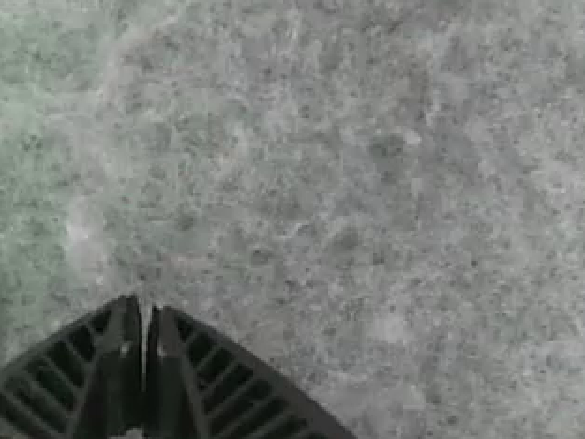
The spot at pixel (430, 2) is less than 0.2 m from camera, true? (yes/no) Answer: yes
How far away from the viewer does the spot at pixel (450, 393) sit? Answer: That's 14.5 cm.
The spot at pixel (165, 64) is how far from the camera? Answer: About 13.7 cm from the camera.
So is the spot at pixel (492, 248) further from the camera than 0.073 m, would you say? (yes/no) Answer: yes
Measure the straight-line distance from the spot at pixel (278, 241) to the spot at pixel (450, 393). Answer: Close to 3.8 cm.
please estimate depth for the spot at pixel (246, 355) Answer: The depth is 11.5 cm.
